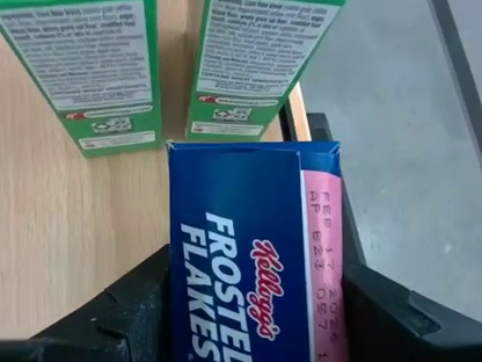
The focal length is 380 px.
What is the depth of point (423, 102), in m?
1.425
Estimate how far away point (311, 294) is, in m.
0.074
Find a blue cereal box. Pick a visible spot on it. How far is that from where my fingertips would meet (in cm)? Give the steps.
Where the fingertips would meet: pixel (254, 263), depth ≈ 10.9 cm
Blue cereal box: pixel (260, 356), depth ≈ 7.4 cm
Forward = object depth - fingertip depth = 7.4 - 10.9 = -3.5 cm
Right of the fingertips ≈ -0.2 cm
Down from the fingertips ≈ 1.3 cm
Straight-line distance = √(forward² + right² + down²) = √((-3.5)² + (-0.2)² + 1.3²) = 3.7 cm
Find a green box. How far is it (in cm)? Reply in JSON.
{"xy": [82, 35], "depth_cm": 10.6}
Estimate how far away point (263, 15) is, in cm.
11.0
